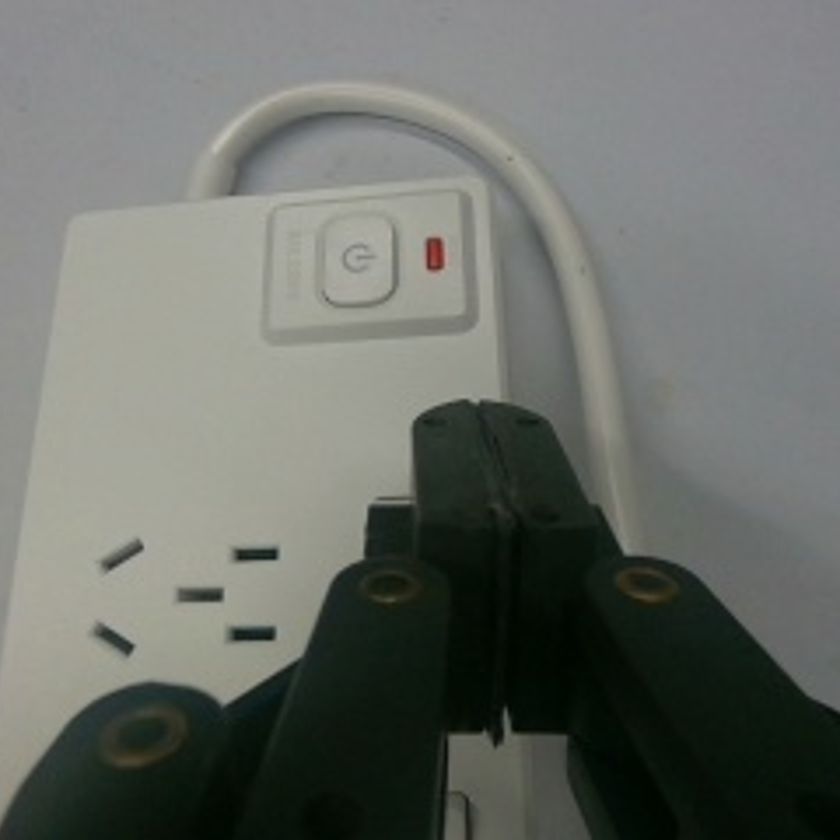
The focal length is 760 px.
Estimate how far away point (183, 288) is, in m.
0.143
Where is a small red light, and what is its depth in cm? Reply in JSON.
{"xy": [432, 243], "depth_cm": 13.6}
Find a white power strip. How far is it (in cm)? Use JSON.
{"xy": [278, 320], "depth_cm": 13.6}
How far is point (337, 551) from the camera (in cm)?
12.3
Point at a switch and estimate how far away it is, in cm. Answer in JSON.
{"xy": [355, 236], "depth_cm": 13.9}
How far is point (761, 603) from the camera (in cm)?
13.5
